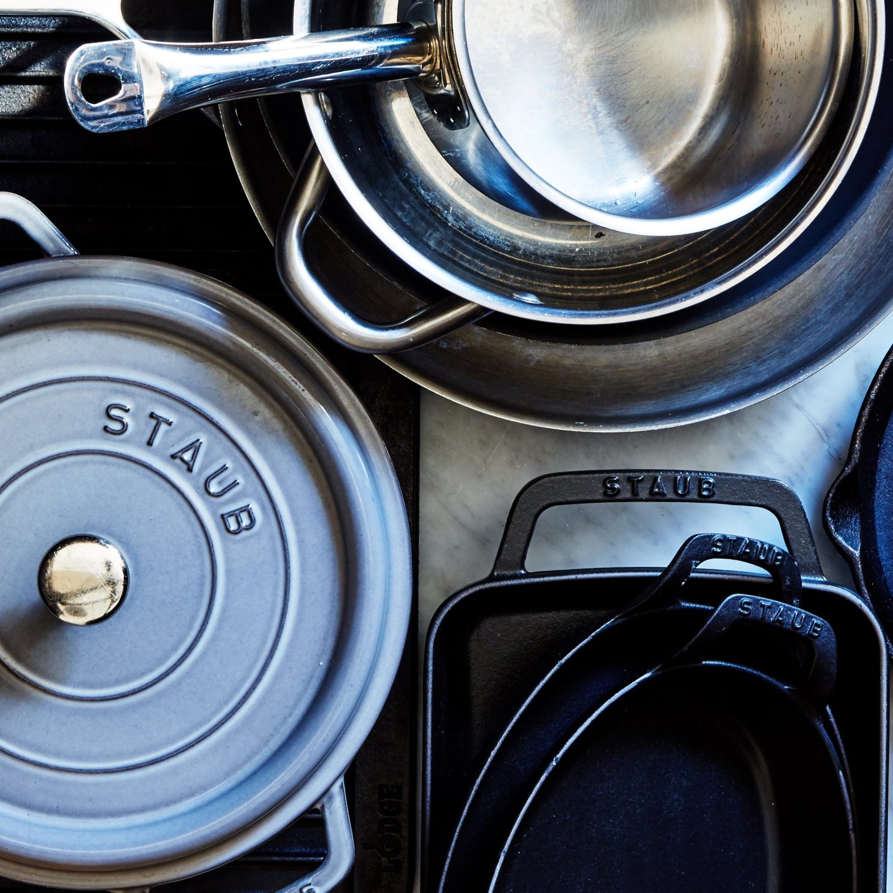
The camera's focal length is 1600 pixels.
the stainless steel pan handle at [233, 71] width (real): 2 centimeters
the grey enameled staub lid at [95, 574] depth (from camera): 62 centimeters
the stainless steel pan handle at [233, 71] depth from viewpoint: 58 centimeters
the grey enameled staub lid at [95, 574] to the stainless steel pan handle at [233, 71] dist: 20 centimeters
